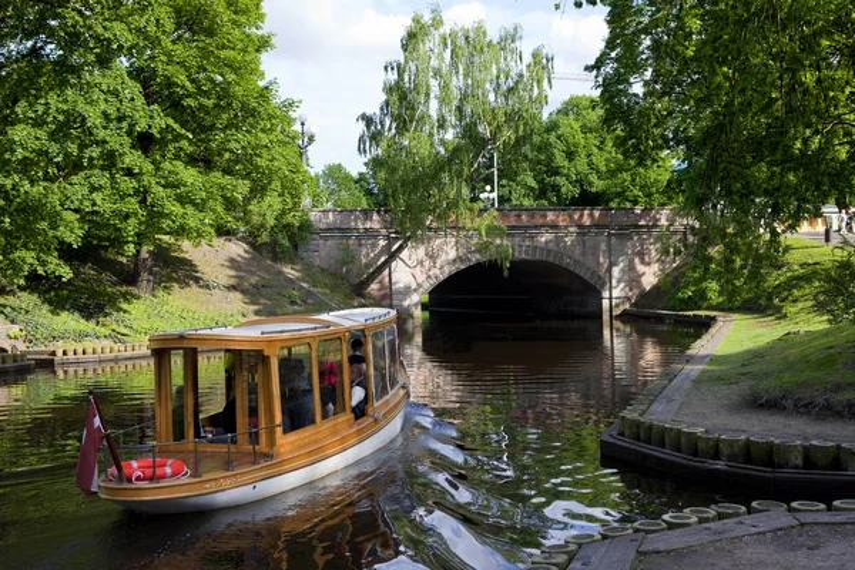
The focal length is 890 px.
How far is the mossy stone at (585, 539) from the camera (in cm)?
856.2
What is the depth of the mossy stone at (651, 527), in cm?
868.4
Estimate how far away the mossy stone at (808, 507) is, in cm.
893.0
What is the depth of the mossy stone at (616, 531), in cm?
865.2
